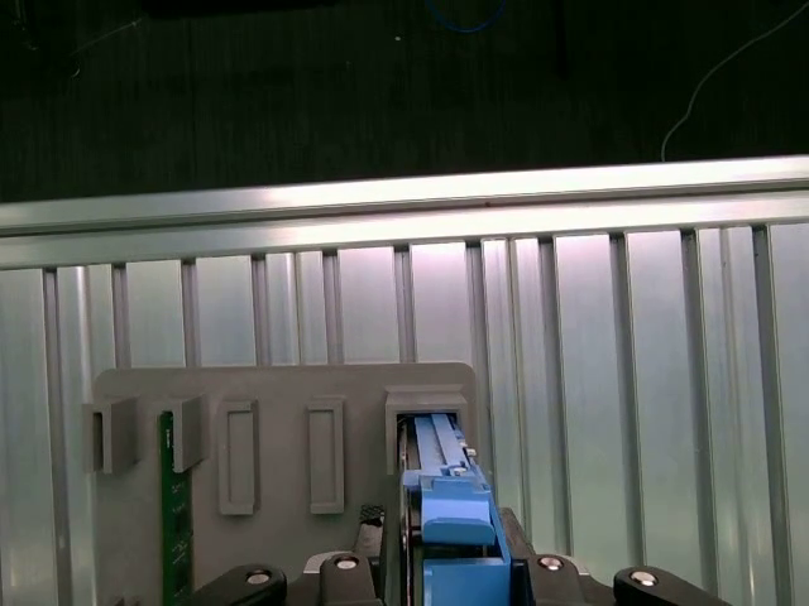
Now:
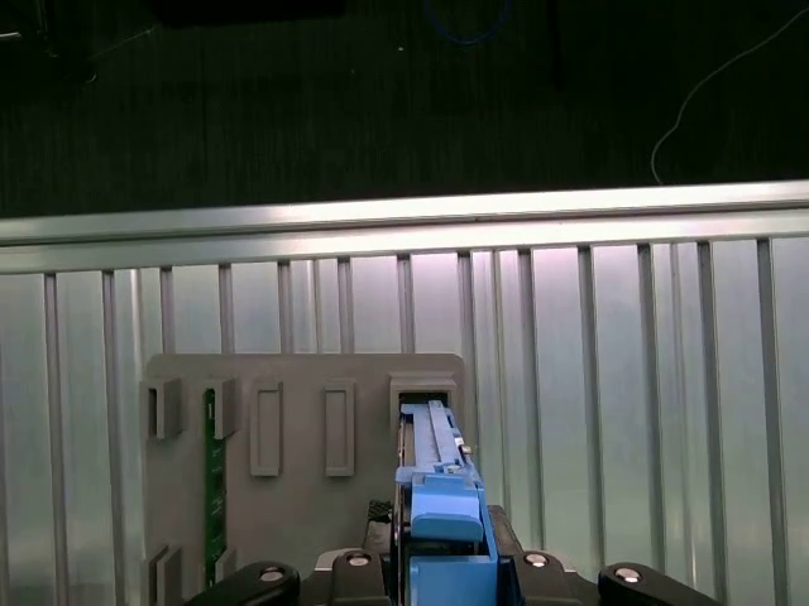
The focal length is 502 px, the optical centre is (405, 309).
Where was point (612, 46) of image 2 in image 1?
[619, 32]
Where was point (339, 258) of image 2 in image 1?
[324, 250]
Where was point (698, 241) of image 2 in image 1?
[752, 225]
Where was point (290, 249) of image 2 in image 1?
[265, 240]
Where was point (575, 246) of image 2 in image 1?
[606, 233]
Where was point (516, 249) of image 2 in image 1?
[535, 237]
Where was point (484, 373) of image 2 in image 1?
[500, 385]
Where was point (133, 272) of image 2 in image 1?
[80, 270]
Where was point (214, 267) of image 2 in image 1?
[175, 263]
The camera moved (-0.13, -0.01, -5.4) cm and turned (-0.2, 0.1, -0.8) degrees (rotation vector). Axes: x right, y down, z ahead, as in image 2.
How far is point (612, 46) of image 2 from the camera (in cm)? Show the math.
Match in image 1: (619, 32)
Lens distortion: small
With the camera's turn undone = (619, 32) rotated by (0.2, -0.1, 0.8) degrees = (622, 33)
Parallax in y = 33 - 46 = -13 px
Pixels from centre = 33 - 309 = -276 px
Depth = (focal length * move down - pixels from centre * move ahead) / parallax = (502 * (-0.01) - (-276) * (-5.4)) / (-13) = (-5.02 - 1490.4) / (-13) = -1495.42 / (-13) = 115.0 cm
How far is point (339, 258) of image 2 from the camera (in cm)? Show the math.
Match in image 1: (324, 250)
Lens distortion: small
With the camera's turn undone = (324, 250) rotated by (0.2, -0.1, 0.8) degrees = (324, 247)
Parallax in x = 324 - 339 = -15 px
Pixels from centre = 324 - 405 = -81 px
Depth = (focal length * move right - pixels from centre * move ahead) / parallax = (502 * (-0.13) - (-81) * (-5.4)) / (-15) = (-65.26 - 437.4) / (-15) = -502.66 / (-15) = 33.5 cm
